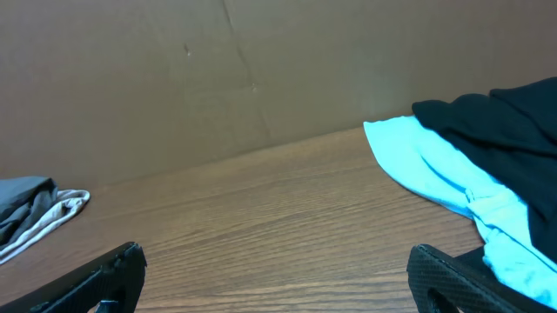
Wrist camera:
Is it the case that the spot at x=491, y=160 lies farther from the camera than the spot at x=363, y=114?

No

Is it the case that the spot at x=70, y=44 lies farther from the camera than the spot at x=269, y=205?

Yes

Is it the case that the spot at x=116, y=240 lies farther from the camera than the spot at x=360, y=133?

No

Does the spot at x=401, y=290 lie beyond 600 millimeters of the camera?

No

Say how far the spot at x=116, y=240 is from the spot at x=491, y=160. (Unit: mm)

Approximately 581 millimeters

